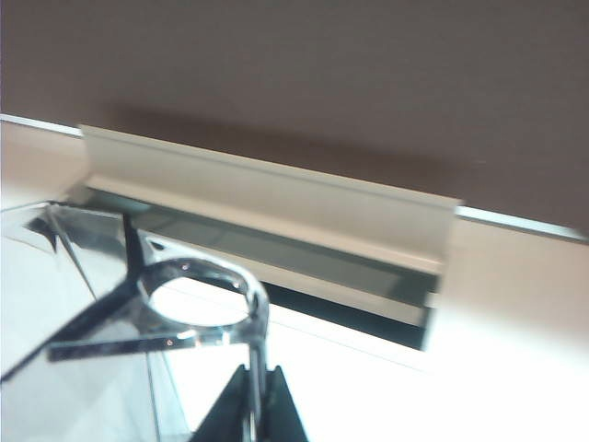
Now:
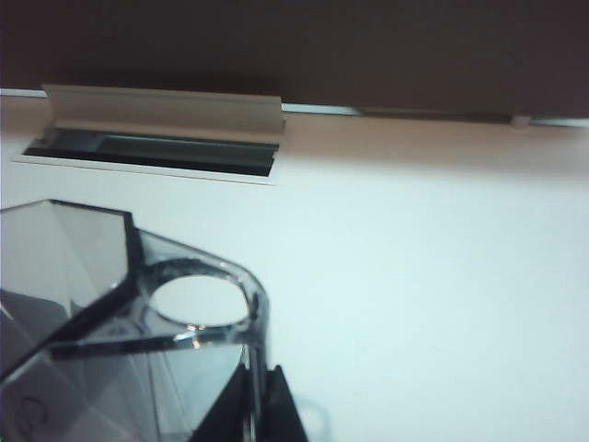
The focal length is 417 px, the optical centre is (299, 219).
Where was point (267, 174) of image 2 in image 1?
[419, 344]
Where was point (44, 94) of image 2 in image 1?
[80, 133]
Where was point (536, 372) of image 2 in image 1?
out of view
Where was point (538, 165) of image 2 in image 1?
out of view
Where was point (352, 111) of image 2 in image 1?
[566, 230]
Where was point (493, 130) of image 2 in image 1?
out of view
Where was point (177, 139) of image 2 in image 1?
[261, 236]
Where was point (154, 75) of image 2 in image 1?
[241, 132]
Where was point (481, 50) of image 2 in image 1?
out of view
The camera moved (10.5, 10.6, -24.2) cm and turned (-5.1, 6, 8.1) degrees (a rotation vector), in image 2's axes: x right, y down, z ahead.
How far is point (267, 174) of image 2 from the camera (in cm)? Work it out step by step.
In image 1: (419, 344)
Lens distortion: small
Without the rotation = (419, 344) rotated by (5.1, -6, -8.1) degrees = (384, 288)
Disparity in x = 384 − 267 = 117 px
Pixels from centre = 384 − 299 = 85 px
Depth = (focal length × move right − pixels from centre × move ahead) ÷ disparity = (417 × 10.5 − 85 × (-24.2)) ÷ 117 = (4378.5 − (-2057)) ÷ 117 = 6435.5 ÷ 117 = 55.0 cm
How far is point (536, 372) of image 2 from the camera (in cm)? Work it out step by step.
In image 1: out of view, so can't triangulate
Depth ≈ 35.6 cm
